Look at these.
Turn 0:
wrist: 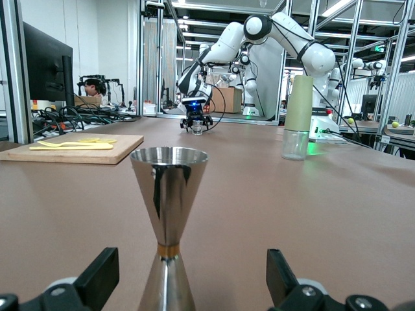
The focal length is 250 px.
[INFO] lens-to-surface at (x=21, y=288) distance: 18.9 cm
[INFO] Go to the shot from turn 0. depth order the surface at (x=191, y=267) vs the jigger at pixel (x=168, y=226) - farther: The surface at (x=191, y=267)
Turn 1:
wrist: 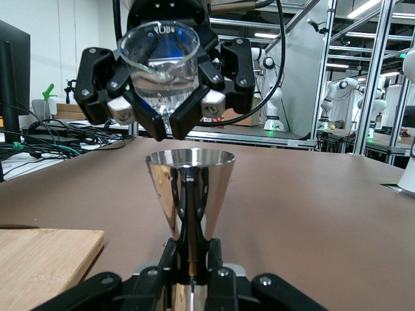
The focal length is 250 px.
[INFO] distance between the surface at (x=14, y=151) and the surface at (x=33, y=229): 48.0 cm
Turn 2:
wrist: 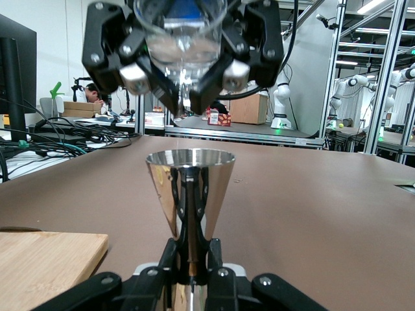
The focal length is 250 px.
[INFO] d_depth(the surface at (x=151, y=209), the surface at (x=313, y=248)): 8.7 cm
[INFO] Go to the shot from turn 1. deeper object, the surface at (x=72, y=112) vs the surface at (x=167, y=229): The surface at (x=72, y=112)
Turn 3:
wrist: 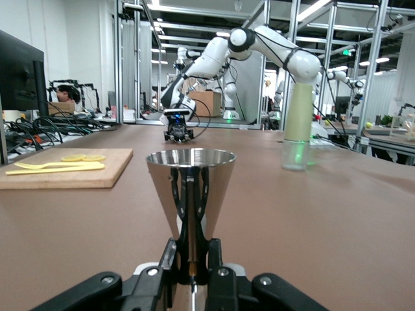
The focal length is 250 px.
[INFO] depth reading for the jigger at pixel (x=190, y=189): 11.2 cm
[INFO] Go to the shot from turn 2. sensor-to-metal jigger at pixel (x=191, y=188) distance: 11.0 cm
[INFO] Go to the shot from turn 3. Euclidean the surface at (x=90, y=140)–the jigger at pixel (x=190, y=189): 104.2 cm
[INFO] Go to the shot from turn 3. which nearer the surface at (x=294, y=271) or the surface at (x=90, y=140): The surface at (x=294, y=271)
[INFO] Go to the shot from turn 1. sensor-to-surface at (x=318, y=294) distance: 26.1 cm
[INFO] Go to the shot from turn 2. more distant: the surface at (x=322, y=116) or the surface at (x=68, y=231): The surface at (x=322, y=116)
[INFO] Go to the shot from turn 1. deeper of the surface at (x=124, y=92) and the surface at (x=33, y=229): The surface at (x=33, y=229)
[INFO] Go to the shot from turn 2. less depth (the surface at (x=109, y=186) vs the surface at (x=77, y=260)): The surface at (x=77, y=260)
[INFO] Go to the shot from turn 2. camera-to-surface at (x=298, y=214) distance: 45.6 cm
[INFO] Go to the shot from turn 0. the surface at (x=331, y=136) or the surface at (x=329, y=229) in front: The surface at (x=329, y=229)
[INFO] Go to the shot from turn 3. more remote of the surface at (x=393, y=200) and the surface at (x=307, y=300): The surface at (x=393, y=200)
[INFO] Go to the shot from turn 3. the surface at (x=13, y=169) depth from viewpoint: 51.5 cm
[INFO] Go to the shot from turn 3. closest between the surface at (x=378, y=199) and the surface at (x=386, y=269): The surface at (x=386, y=269)
